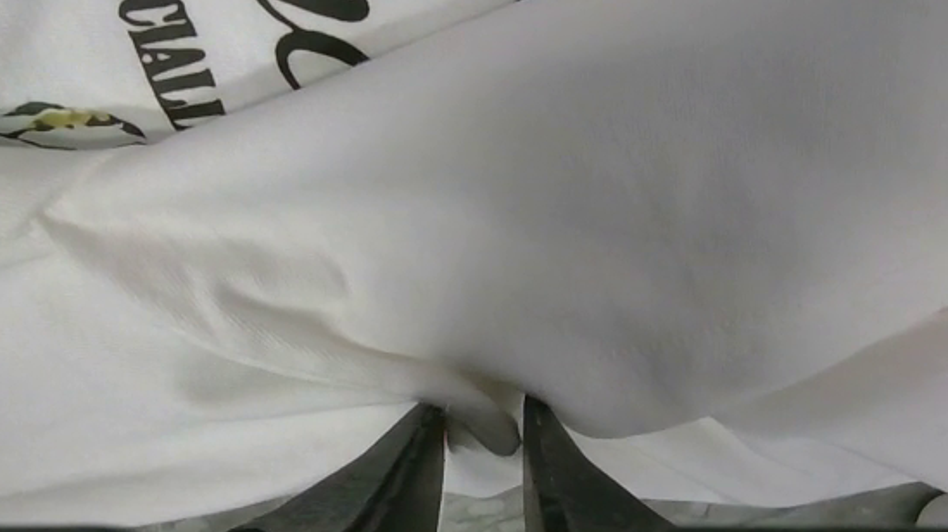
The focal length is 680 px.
Whether the white t-shirt at (667,266) is to the gripper's right.

Yes.

Determine the axial distance between the fingertips and the white t-shirt at (667,266).

The white t-shirt at (667,266) is 1.8 centimetres ahead.

